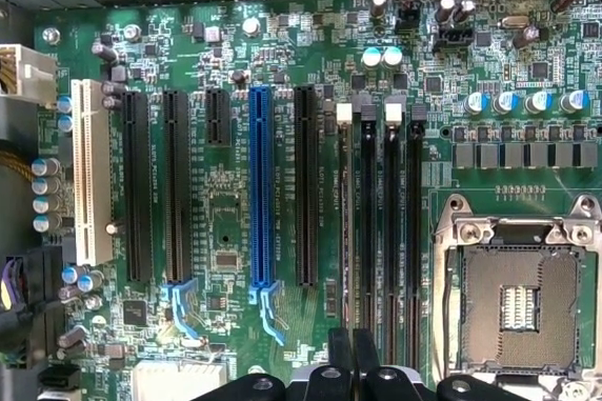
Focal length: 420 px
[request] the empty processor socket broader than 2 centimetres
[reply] Yes.
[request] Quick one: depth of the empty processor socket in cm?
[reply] 18.6 centimetres.
